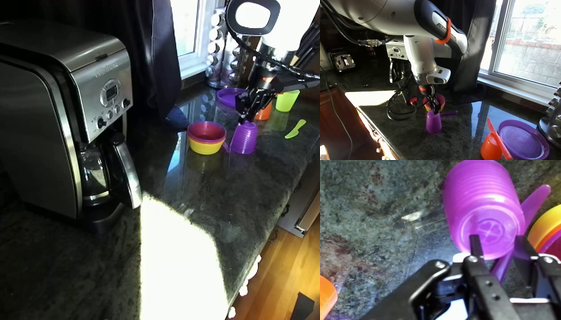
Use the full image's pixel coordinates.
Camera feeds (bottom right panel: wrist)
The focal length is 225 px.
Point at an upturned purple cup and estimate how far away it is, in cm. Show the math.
Location: (480, 183)
Endpoints: (447, 220), (517, 197)
Apparent size = sqrt((517 - 447)^2 + (220 - 197)^2) = 74 px
True size ≈ 5.8 cm
Depth = focal length * true size / apparent size = 225 * 5.8 / 74 = 17.6 cm
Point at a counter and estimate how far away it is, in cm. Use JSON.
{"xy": [375, 206], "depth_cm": 24.7}
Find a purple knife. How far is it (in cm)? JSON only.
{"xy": [533, 203], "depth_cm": 25.0}
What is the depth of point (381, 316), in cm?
8.4
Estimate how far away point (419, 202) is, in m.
0.247
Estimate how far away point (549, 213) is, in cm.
24.2
